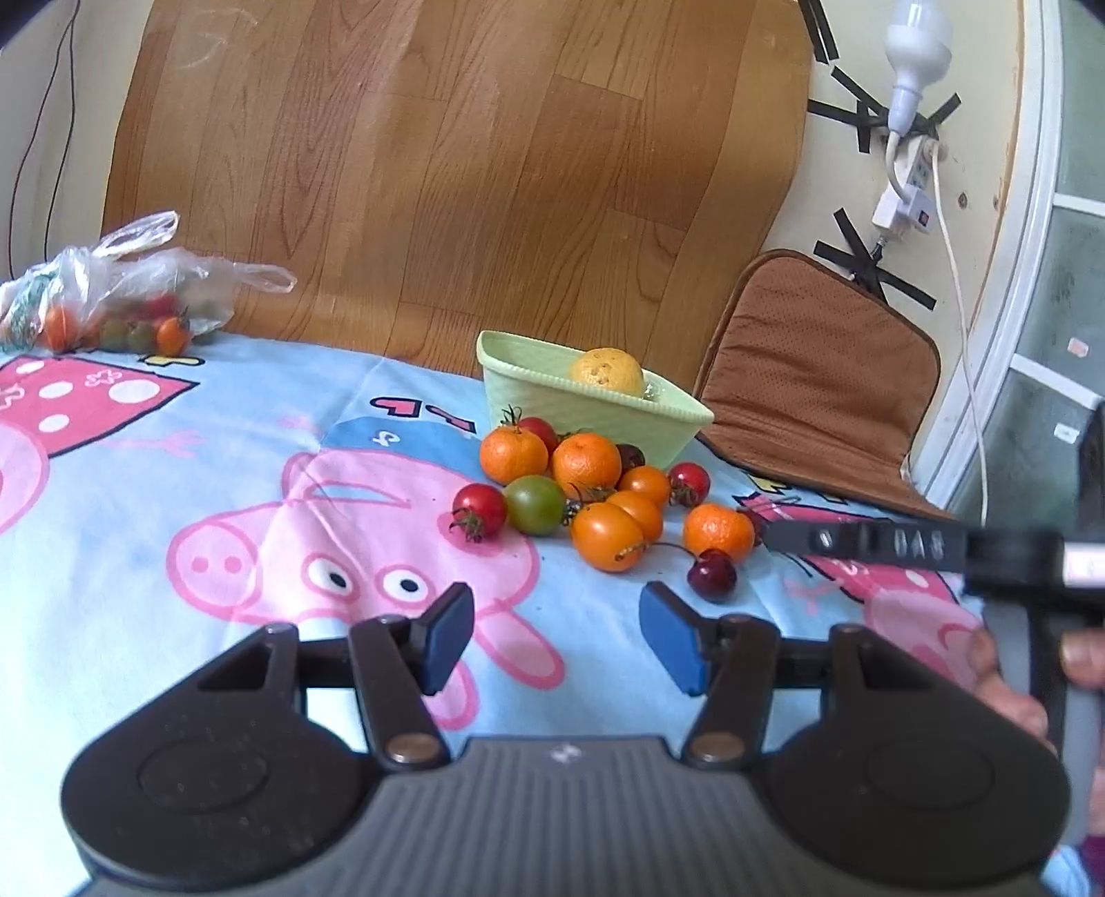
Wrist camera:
Leaving out the nearer of the green tomato near column 535, row 499 and the yellow lemon to the camera, is the yellow lemon the one left?
Answer:
yes
Were both items moved onto the same ray from the camera without changing their distances, which would be the occluded one, the green tomato near column 535, row 499 or the yellow lemon?
Answer:
the yellow lemon
Assuming x increases rightward, does the plastic bag near column 151, row 319 have a smaller x-coordinate than the image's centre pixel?
Answer:
yes
